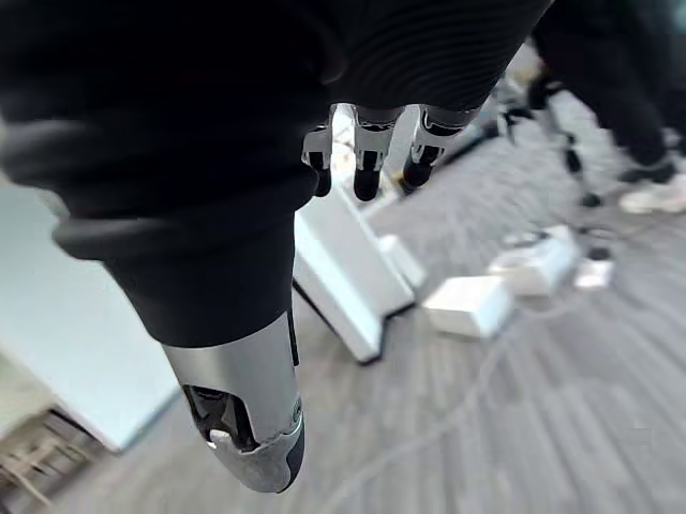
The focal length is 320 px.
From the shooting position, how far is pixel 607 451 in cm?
68.1

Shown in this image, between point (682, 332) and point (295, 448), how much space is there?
113.7 cm

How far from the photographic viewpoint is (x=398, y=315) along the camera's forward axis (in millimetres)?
1707

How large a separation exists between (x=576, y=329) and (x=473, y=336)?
0.331 metres

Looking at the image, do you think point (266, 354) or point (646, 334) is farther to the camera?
point (646, 334)

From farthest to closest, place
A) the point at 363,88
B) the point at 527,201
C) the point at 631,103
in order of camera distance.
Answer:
the point at 527,201 > the point at 631,103 > the point at 363,88

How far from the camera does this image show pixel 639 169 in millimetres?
1214

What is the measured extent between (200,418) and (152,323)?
26 mm

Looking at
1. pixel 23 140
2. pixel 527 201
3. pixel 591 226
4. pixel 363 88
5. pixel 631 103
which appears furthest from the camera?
pixel 527 201

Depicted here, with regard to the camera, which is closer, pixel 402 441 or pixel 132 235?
pixel 132 235

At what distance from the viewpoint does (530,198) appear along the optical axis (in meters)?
1.990

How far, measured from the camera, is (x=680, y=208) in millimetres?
1130

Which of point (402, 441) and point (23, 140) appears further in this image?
point (402, 441)

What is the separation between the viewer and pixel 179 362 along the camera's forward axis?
79 millimetres

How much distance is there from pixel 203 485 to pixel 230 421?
5.400 ft

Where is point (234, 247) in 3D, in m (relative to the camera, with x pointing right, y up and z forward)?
(-0.019, 0.004, 0.062)

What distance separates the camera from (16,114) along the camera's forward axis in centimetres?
4.9

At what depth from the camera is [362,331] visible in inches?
58.57

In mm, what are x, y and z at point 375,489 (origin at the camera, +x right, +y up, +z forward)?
(117, -619, 908)

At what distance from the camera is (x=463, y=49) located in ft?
0.215

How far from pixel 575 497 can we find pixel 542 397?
0.877ft

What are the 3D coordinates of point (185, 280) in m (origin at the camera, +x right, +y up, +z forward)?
(-0.029, -0.002, 0.064)

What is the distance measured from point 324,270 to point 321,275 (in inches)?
2.30
